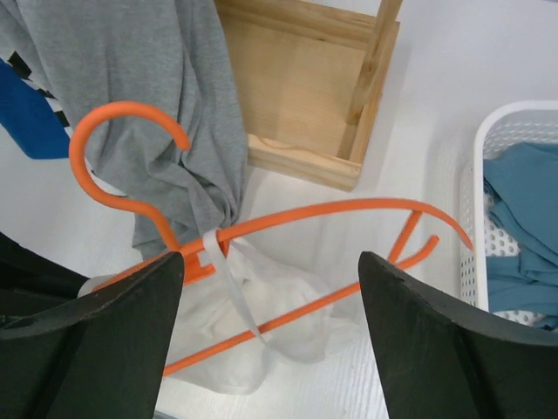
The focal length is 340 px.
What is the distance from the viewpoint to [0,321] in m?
0.159

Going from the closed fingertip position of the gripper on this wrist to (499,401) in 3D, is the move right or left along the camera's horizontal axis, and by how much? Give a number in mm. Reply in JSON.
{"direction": "right", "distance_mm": 43}

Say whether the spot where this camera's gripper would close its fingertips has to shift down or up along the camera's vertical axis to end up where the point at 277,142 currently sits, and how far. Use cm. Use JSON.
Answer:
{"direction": "up", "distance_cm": 10.2}

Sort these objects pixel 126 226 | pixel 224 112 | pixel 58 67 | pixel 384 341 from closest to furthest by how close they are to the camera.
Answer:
1. pixel 384 341
2. pixel 58 67
3. pixel 224 112
4. pixel 126 226

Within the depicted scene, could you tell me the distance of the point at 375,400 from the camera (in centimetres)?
36.1

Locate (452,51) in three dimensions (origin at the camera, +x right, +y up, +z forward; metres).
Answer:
(0.258, 0.239, 0.503)

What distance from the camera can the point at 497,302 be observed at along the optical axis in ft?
1.223

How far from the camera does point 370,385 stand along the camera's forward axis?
36.6 cm

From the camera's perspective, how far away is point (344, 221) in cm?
42.4

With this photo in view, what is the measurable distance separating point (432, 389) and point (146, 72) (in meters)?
0.375

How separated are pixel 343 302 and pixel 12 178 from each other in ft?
1.516

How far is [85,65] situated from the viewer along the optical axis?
11.95 inches

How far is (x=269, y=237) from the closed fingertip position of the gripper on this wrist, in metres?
0.270

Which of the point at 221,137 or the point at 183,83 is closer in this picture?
the point at 183,83

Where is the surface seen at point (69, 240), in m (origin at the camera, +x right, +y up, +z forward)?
(-0.262, -0.035, 0.424)

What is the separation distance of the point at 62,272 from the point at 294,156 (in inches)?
10.37

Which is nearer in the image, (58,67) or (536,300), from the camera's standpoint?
(58,67)

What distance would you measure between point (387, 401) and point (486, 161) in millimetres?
392

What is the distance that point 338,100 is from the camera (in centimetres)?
47.3

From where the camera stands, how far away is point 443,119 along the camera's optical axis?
0.468 meters

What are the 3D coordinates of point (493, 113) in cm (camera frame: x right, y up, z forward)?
(23.4, 10.7, 36.8)

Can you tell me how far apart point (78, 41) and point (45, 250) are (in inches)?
10.34

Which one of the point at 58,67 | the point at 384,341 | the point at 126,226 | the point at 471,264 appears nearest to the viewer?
the point at 384,341

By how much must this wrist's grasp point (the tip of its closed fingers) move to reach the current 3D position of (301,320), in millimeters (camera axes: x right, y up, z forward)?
(27, -93, 208)

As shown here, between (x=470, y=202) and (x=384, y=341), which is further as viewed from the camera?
(x=470, y=202)

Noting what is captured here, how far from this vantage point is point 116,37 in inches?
12.96

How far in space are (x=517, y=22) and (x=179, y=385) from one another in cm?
69.1
